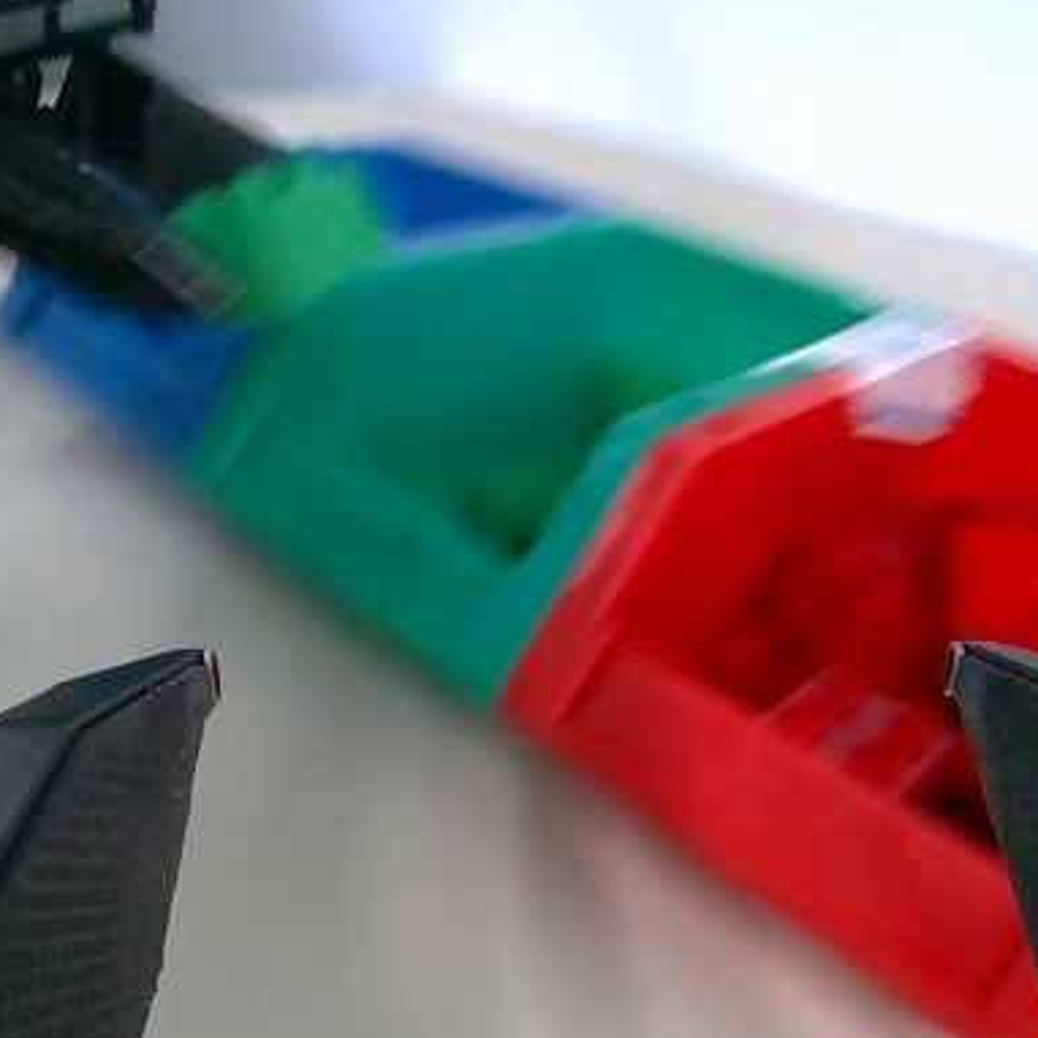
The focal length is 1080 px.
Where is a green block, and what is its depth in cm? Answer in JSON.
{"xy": [294, 229], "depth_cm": 23.5}
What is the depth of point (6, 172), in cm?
22.3
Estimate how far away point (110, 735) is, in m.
0.078
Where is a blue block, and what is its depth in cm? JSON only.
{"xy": [156, 373], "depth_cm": 29.2}
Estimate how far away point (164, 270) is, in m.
0.228
